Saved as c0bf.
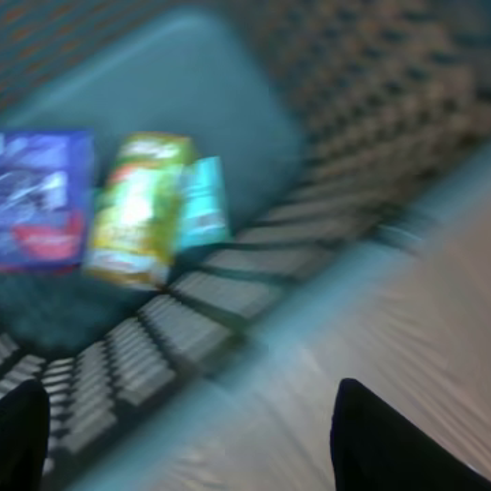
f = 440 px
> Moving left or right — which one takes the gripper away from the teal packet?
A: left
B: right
A
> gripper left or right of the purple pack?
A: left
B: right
B
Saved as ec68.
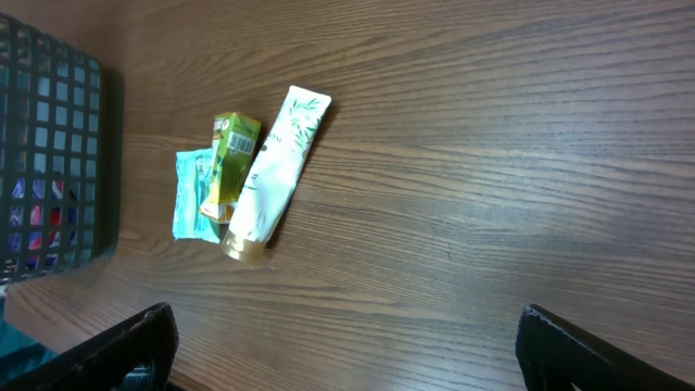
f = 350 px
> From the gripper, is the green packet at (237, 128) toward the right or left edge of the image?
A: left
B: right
A
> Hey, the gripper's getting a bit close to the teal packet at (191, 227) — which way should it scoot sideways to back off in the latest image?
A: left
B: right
B
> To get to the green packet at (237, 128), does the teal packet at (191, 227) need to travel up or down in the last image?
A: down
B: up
B
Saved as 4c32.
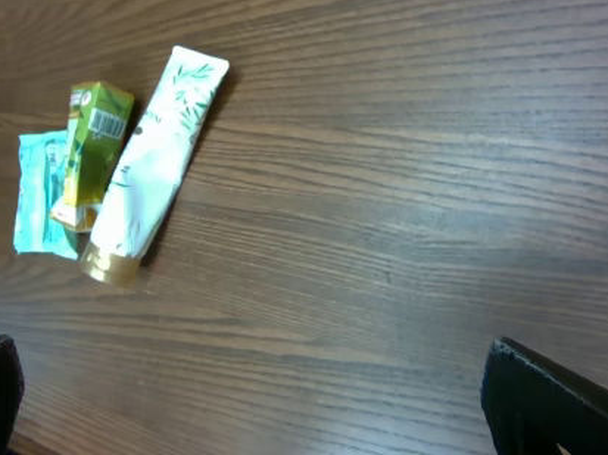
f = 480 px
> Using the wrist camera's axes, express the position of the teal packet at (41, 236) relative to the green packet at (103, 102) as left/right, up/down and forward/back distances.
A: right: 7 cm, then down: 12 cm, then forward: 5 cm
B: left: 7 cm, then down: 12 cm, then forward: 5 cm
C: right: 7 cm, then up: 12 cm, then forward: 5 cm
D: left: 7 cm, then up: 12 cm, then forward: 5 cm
B
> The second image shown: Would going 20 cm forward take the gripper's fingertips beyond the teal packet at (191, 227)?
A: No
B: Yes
A
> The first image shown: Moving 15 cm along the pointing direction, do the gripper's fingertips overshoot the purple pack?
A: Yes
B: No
B
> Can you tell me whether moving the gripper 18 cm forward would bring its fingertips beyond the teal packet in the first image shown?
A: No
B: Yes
A
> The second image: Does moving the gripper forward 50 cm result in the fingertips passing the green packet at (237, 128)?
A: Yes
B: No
A
